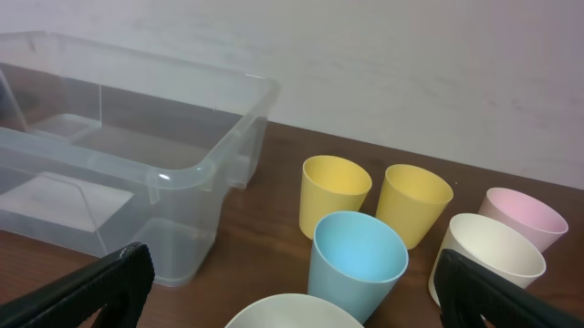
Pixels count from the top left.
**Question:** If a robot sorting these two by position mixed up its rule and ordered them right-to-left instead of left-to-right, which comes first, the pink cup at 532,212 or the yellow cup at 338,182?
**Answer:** the pink cup

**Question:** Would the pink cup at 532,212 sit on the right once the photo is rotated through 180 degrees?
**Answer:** no

